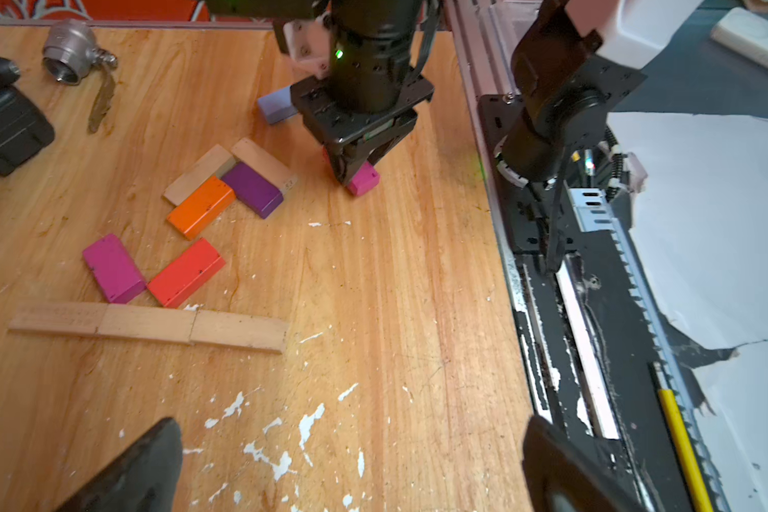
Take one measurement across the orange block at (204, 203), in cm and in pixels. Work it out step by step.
Physical size ≈ 6.2 cm
Opposite edges: (177, 230), (225, 184)
Size in pixels = √((225 − 177)² + (230 − 184)²) = 66 px
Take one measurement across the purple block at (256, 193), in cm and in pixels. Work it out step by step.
Physical size ≈ 6.4 cm
Opposite edges: (229, 170), (275, 208)
Size in pixels = √((275 − 229)² + (208 − 170)²) = 60 px
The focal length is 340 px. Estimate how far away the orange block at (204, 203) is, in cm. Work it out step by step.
Depth = focal length × physical size ÷ size in pixels = 340 × 6.2 ÷ 66 = 31.9 cm
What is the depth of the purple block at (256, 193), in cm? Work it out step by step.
Depth = focal length × physical size ÷ size in pixels = 340 × 6.4 ÷ 60 = 36.3 cm
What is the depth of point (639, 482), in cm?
25.4
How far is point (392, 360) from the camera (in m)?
0.289
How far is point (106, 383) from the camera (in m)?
0.275
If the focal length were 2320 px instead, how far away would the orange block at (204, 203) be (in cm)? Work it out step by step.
Depth = focal length × physical size ÷ size in pixels = 2320 × 6.2 ÷ 66 = 217.9 cm
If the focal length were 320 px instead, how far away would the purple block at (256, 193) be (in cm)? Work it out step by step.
Depth = focal length × physical size ÷ size in pixels = 320 × 6.4 ÷ 60 = 34.1 cm
